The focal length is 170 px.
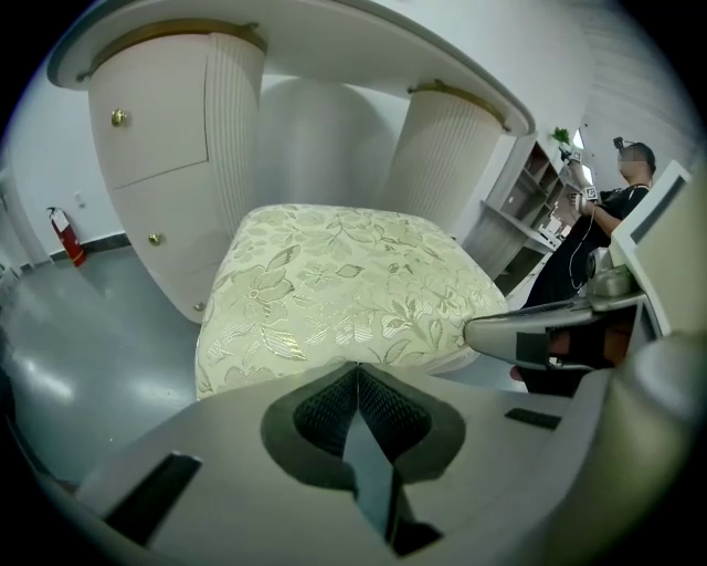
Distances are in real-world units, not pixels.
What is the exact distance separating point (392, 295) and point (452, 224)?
48.9 cm

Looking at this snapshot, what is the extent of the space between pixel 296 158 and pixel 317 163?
9.0cm

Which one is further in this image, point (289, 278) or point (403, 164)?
point (403, 164)

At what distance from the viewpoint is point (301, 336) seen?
0.370 ft

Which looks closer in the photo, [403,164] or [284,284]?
[284,284]

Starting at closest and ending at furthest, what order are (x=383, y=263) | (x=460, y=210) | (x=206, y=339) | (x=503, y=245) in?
(x=206, y=339)
(x=383, y=263)
(x=460, y=210)
(x=503, y=245)

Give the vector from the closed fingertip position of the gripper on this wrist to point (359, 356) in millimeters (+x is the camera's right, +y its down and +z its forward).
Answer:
(-5, 0, 4)

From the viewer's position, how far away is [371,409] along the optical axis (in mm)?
87

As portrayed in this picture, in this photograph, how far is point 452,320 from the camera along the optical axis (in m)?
0.13

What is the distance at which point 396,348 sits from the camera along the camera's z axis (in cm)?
12.0

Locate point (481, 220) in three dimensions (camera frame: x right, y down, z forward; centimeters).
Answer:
(90.1, -43.9, 98.5)

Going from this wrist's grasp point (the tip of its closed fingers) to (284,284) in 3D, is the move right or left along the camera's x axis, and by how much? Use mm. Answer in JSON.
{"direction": "left", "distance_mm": 65}

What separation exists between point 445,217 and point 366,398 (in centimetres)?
51.7

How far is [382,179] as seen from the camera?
73.1 centimetres

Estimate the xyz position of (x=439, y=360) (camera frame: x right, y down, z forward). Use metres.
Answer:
(0.071, 0.067, 0.124)

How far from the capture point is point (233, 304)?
0.11 metres

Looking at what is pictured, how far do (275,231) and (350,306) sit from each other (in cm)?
10.7

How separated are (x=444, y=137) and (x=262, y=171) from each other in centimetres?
67.8

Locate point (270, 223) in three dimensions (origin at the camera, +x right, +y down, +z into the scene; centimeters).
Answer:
(-9.0, -6.2, 16.2)

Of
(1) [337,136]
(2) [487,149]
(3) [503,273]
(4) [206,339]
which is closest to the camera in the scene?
(4) [206,339]

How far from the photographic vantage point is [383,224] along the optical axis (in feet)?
0.67

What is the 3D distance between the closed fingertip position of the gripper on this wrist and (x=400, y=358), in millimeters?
29

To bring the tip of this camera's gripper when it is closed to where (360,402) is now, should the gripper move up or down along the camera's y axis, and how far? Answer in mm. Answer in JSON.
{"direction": "down", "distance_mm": 27}

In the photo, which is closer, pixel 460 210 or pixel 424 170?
pixel 424 170

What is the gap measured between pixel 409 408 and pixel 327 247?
0.14m

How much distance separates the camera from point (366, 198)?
0.79 metres

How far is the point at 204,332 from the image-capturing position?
103 mm
